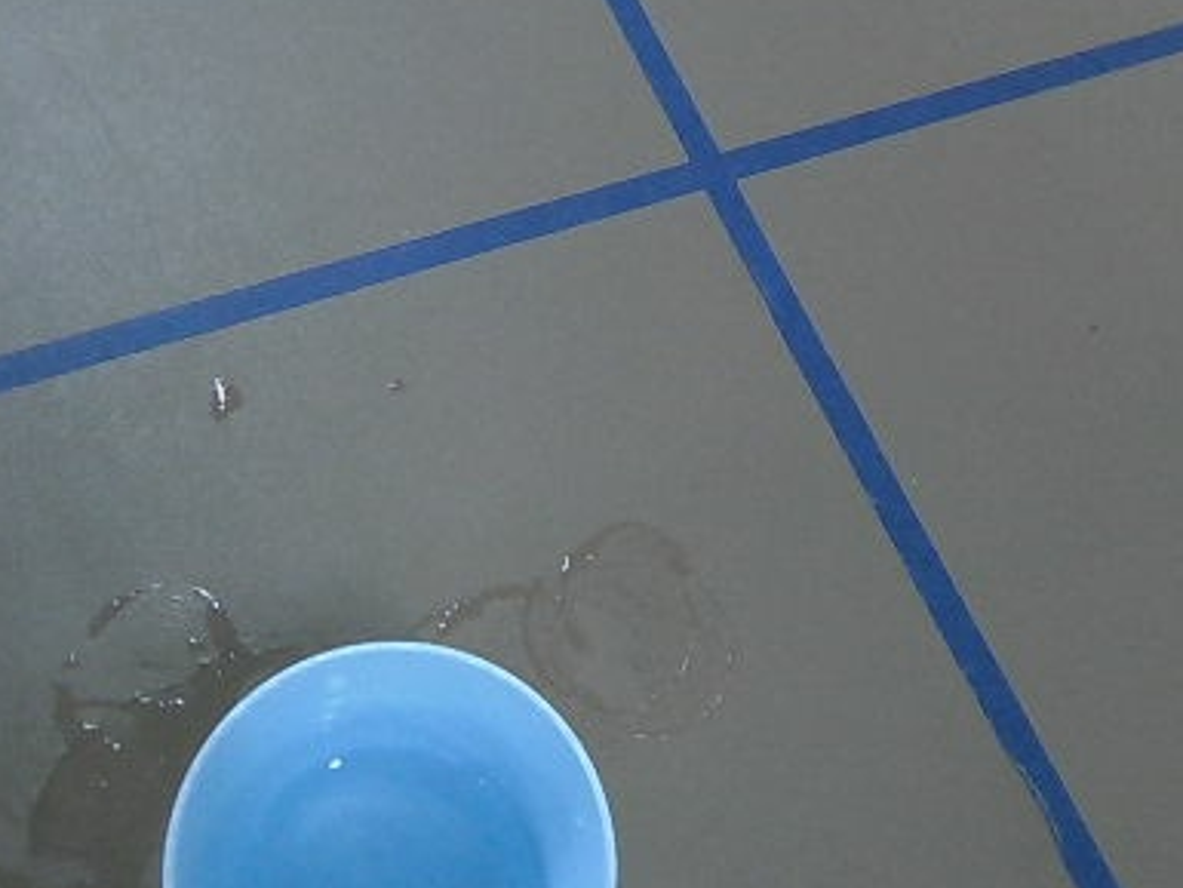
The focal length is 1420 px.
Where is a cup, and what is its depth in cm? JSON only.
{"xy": [391, 871], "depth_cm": 31.4}
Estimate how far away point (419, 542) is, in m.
0.36
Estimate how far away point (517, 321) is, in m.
0.39
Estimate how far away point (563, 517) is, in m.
0.36
